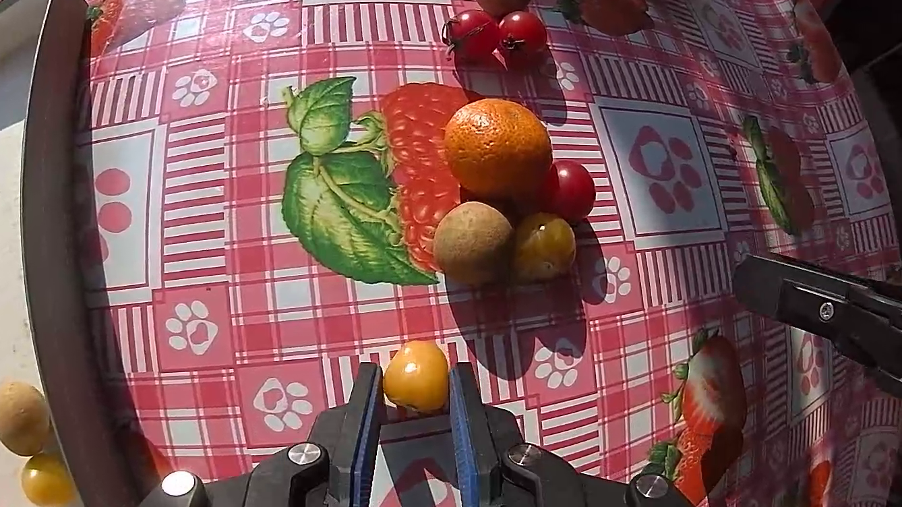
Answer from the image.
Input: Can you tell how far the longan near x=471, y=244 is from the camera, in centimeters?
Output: 12.3
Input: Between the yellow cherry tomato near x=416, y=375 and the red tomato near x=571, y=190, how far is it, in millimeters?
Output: 80
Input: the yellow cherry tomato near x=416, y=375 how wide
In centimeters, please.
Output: 1.8
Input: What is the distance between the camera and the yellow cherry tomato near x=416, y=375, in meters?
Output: 0.115
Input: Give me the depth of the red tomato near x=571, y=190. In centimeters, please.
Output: 13.4
